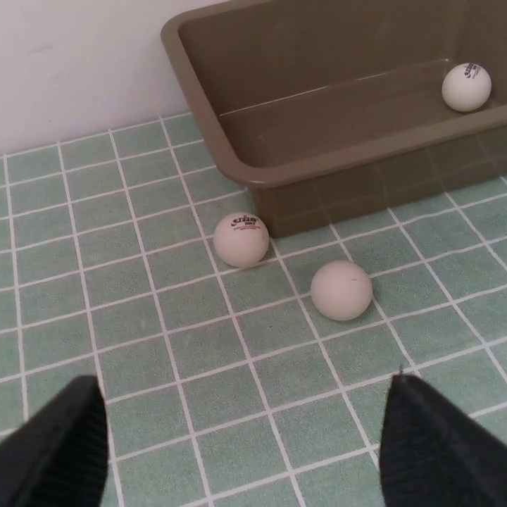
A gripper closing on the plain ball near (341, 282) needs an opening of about 3.9 cm.
